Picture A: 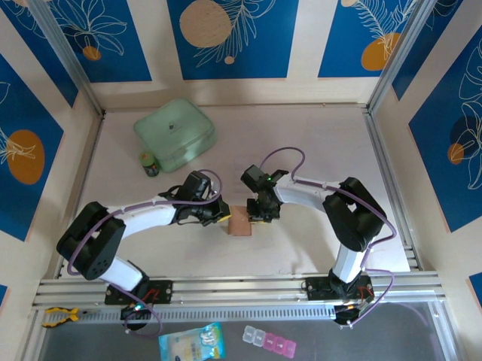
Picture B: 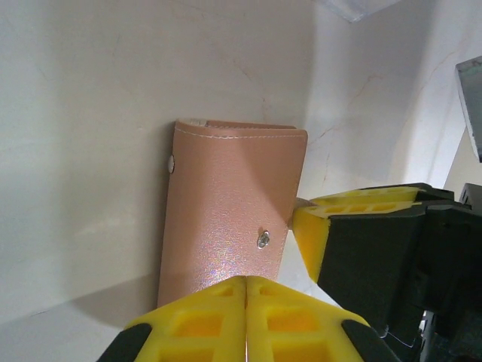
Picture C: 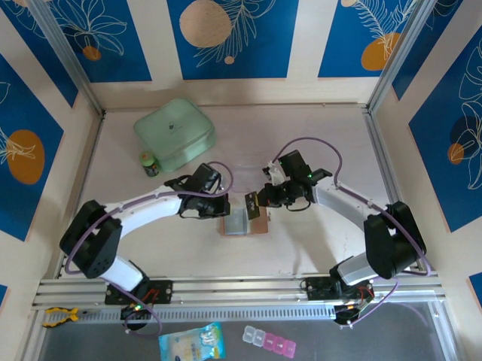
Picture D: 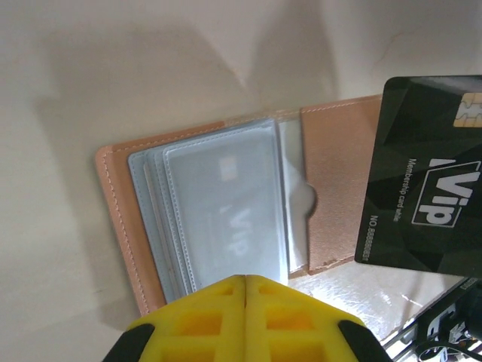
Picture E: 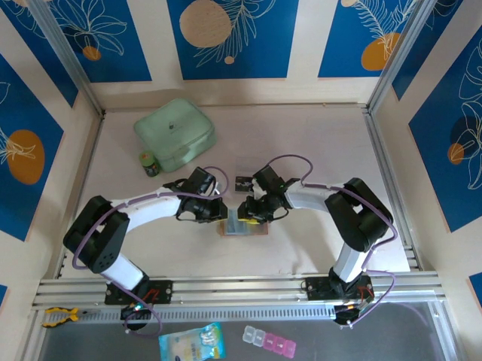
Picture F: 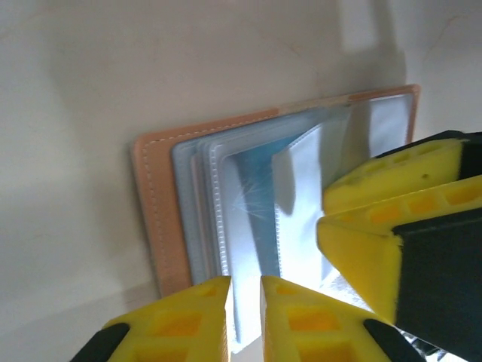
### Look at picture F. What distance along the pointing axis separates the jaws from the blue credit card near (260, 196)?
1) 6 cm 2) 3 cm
2)

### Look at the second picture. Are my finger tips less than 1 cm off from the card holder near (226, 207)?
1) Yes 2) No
2)

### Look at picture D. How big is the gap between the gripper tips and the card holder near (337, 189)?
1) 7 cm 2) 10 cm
2)

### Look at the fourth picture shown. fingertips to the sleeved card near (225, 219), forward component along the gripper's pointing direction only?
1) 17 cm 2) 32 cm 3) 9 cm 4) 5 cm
4)

